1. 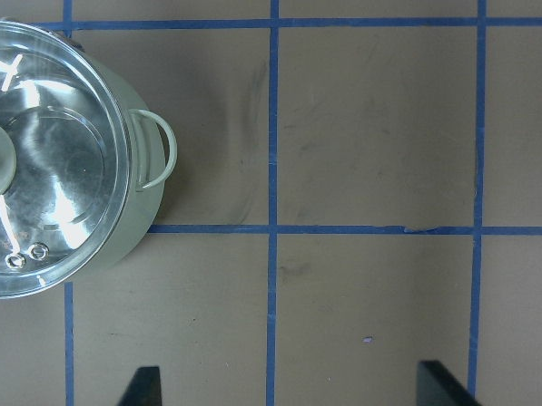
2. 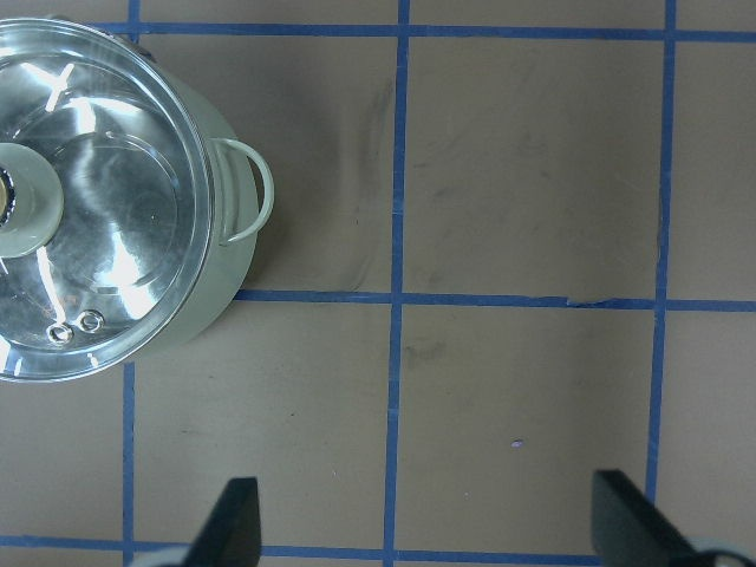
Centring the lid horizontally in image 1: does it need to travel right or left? right
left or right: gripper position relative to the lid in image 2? right
